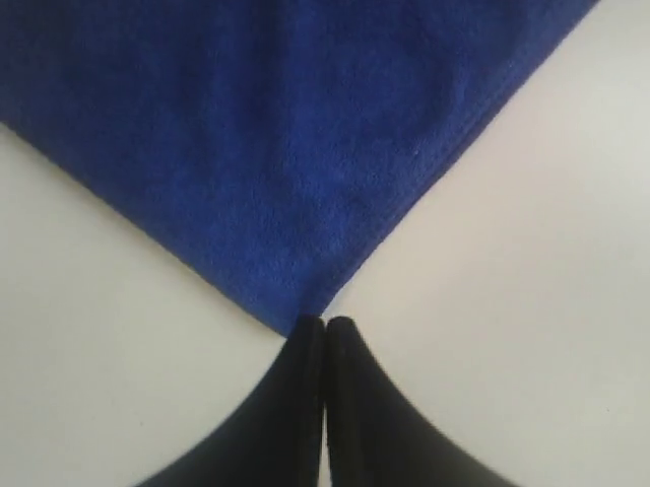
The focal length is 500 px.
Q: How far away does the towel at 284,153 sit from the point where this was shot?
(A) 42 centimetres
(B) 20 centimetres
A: B
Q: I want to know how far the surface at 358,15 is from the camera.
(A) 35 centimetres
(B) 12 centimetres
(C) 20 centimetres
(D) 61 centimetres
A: C
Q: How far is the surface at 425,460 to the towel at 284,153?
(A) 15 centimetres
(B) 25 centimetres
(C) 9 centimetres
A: A
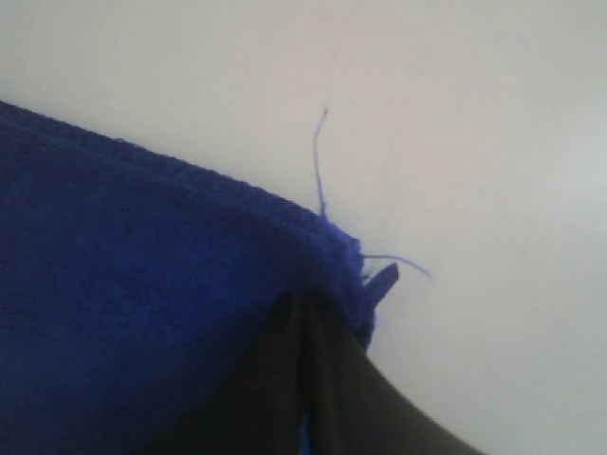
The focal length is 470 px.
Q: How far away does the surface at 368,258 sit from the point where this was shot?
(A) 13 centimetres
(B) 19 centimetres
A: A
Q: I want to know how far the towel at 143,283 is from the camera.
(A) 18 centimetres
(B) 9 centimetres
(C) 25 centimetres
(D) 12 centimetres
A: D
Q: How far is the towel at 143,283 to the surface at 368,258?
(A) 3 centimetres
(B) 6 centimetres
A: B
